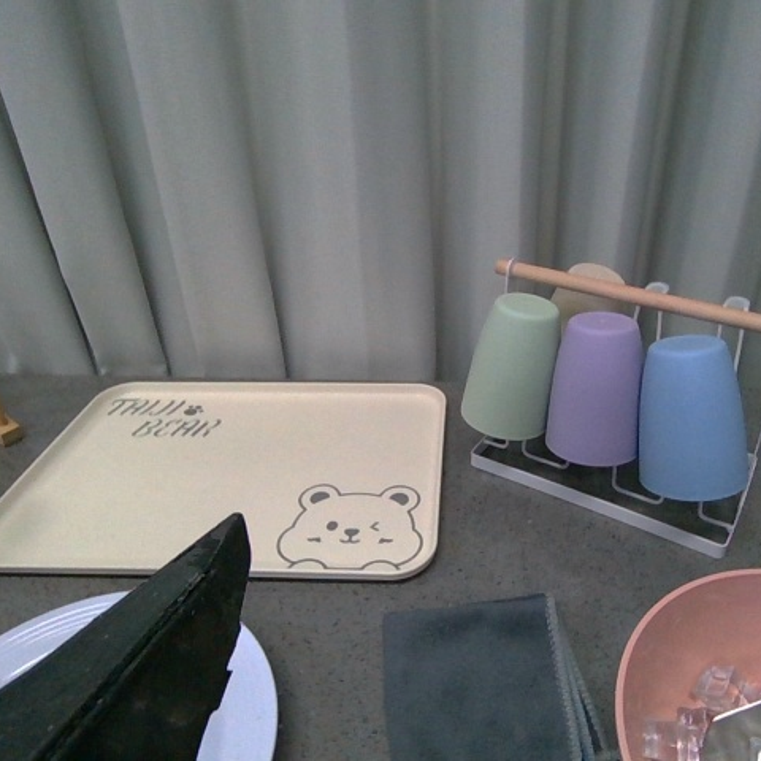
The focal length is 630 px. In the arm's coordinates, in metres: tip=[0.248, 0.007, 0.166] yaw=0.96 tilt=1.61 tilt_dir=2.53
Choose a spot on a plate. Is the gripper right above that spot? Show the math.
Plate: pixel (243, 725)
Where the gripper would land: below the image
Error right in the image ~ -0.129 m
Error up in the image ~ 0.144 m
Image right, in the arm's axes = (cos(yaw), sin(yaw)) = (cos(0.96), sin(0.96)) = (0.574, 0.819)
Image up, in the arm's axes = (-sin(yaw), cos(yaw)) = (-0.819, 0.574)
Move = error right * image right + error up * image up = -0.129 * (0.574, 0.819) + 0.144 * (-0.819, 0.574) = (-0.192, -0.023) m
Goal = tip + move = (0.248, 0.007) + (-0.192, -0.023) = (0.056, -0.016) m
Distance to move = sqrt((-0.192)**2 + (-0.023)**2) = 0.193 m
Lined up (within 0.02 m)? 0.193 >= 0.02, so no
